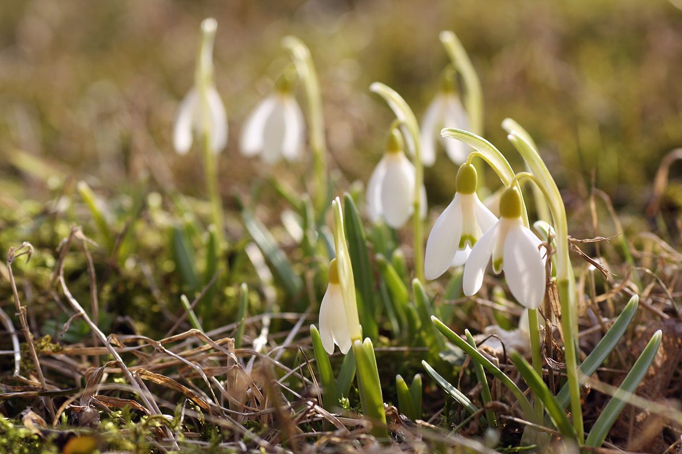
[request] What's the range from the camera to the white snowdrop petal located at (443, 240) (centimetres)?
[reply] It's roughly 23.6 cm from the lens.
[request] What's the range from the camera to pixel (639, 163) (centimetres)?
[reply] It's roughly 42.6 cm from the lens.
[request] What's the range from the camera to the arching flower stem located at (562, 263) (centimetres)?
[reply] It's roughly 22.6 cm from the lens.
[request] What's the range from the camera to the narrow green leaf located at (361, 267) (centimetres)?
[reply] It's roughly 29.7 cm from the lens.
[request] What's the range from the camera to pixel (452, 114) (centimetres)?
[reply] It's roughly 32.8 cm from the lens.
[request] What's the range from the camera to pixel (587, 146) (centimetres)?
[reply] It's roughly 44.1 cm from the lens.
